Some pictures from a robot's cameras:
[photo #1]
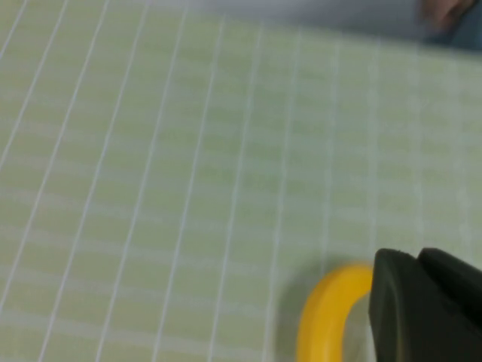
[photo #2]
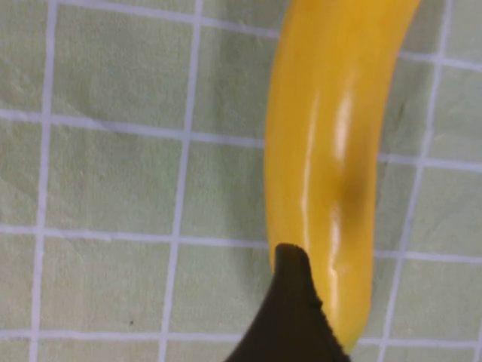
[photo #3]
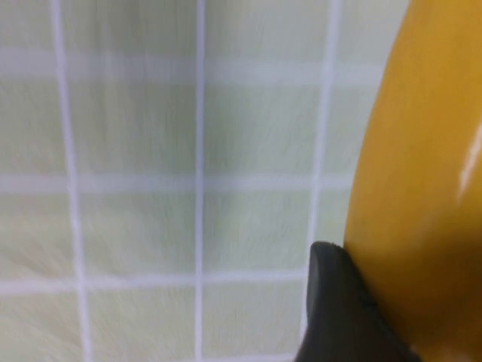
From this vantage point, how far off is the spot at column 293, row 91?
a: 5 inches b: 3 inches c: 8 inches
c
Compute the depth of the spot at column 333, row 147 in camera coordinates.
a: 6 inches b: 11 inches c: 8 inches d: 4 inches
c
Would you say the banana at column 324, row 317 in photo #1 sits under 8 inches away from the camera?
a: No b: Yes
a
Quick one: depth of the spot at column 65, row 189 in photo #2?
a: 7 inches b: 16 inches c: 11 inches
a
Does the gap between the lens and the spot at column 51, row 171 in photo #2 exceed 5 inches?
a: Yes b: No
a
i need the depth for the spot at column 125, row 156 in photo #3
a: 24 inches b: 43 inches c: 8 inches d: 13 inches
c
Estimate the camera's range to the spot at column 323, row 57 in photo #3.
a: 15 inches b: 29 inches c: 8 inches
c
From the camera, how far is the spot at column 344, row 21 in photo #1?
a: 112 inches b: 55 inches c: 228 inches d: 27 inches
d
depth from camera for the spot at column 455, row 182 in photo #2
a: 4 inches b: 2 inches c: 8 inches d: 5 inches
c
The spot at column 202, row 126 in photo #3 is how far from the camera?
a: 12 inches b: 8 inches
b
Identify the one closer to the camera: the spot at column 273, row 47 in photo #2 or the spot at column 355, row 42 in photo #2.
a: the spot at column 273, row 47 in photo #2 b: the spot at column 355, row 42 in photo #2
b
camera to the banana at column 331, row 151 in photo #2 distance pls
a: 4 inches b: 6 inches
b
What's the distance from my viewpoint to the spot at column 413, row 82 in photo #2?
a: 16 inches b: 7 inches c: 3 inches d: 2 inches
b
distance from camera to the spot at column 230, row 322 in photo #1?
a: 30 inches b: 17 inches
b
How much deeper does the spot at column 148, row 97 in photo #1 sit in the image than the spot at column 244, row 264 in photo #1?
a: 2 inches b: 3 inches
b
